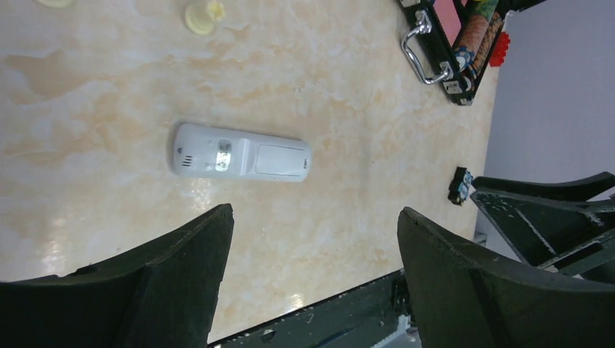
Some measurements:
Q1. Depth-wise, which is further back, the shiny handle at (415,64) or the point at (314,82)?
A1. The shiny handle at (415,64), it's more distant.

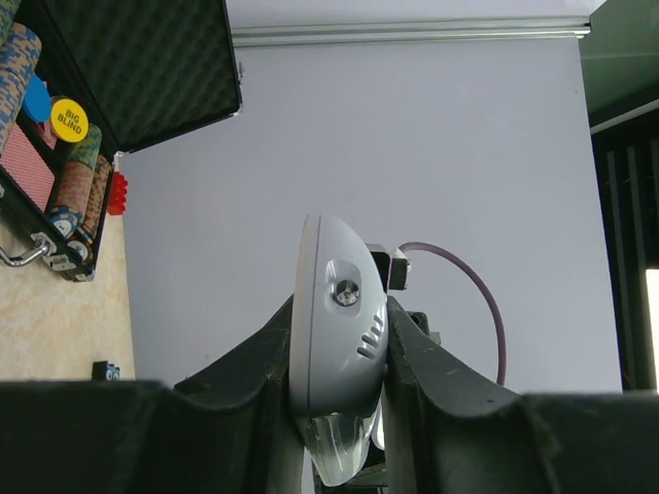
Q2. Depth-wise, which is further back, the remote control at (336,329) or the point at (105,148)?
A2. The point at (105,148), it's more distant.

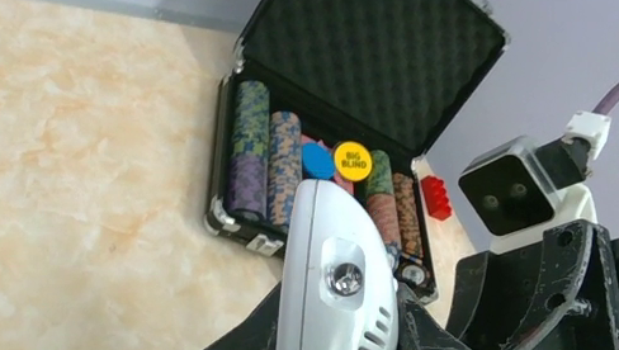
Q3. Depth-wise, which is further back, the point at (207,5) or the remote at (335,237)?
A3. The point at (207,5), it's more distant.

